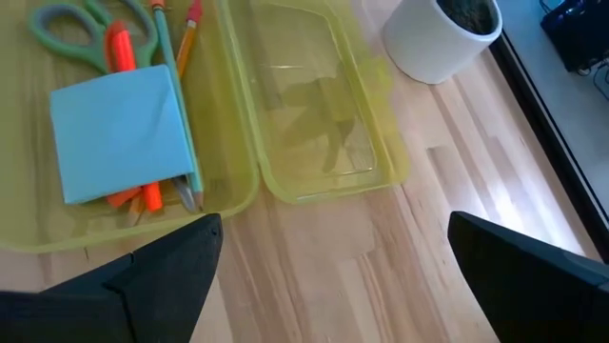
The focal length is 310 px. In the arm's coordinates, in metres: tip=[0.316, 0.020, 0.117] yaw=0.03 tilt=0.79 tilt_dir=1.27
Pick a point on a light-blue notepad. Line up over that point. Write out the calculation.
Light-blue notepad: at (119, 134)
Going straight down, the gripper lands at: (269, 261)
Error right in the picture ≈ -0.103 m
Error up in the picture ≈ 0.068 m
Picture right, in the arm's axes = (cos(yaw), sin(yaw)) = (cos(0.03), sin(0.03)) = (1.000, 0.030)
Picture up, in the arm's axes = (-sin(yaw), cos(yaw)) = (-0.030, 1.000)
Move = error right × picture right + error up × picture up = -0.103 × (1.000, 0.030) + 0.068 × (-0.030, 1.000) = (-0.105, 0.065) m
Goal = tip + move = (0.316, 0.020) + (-0.105, 0.065) = (0.211, 0.085) m
Distance to move = √((-0.105)² + 0.065²) = 0.123 m
Lined up before moving (within 0.02 m)? 0.123 ≥ 0.02, so no
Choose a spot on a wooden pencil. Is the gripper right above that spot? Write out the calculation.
Wooden pencil: at (187, 43)
Going straight down, the gripper lands at: (269, 261)
Error right in the picture ≈ -0.079 m
Error up in the picture ≈ 0.168 m
Picture right, in the arm's axes = (cos(yaw), sin(yaw)) = (cos(0.03), sin(0.03)) = (1.000, 0.030)
Picture up, in the arm's axes = (-sin(yaw), cos(yaw)) = (-0.030, 1.000)
Move = error right × picture right + error up × picture up = -0.079 × (1.000, 0.030) + 0.168 × (-0.030, 1.000) = (-0.084, 0.166) m
Goal = tip + move = (0.316, 0.020) + (-0.084, 0.166) = (0.232, 0.186) m
Distance to move = √((-0.084)² + 0.166²) = 0.186 m
Lined up (within 0.02 m)? 0.186 ≥ 0.02, so no
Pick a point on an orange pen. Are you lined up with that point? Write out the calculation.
Orange pen: at (119, 48)
Going straight down, the gripper lands at: (269, 261)
Error right in the picture ≈ -0.119 m
Error up in the picture ≈ 0.137 m
Picture right, in the arm's axes = (cos(yaw), sin(yaw)) = (cos(0.03), sin(0.03)) = (1.000, 0.030)
Picture up, in the arm's axes = (-sin(yaw), cos(yaw)) = (-0.030, 1.000)
Move = error right × picture right + error up × picture up = -0.119 × (1.000, 0.030) + 0.137 × (-0.030, 1.000) = (-0.123, 0.133) m
Goal = tip + move = (0.316, 0.020) + (-0.123, 0.133) = (0.193, 0.153) m
Distance to move = √((-0.123)² + 0.133²) = 0.181 m
Lined up (within 0.02 m)? 0.181 ≥ 0.02, so no
